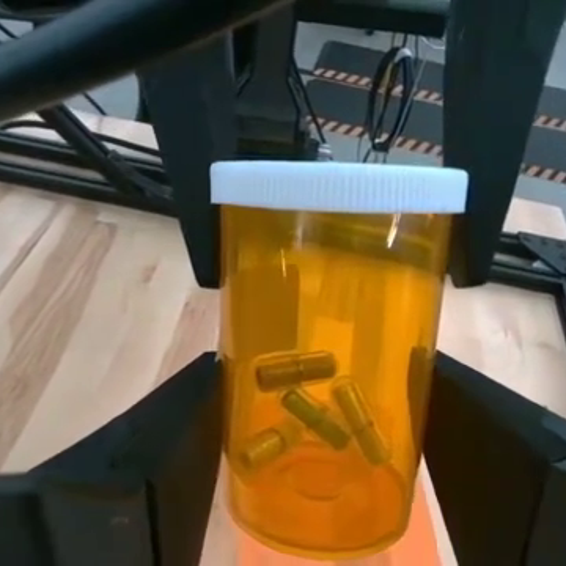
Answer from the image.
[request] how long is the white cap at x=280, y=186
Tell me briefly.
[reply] Maybe 4.3 cm.
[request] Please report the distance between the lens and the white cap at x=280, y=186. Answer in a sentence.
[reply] It's 8.2 cm away.
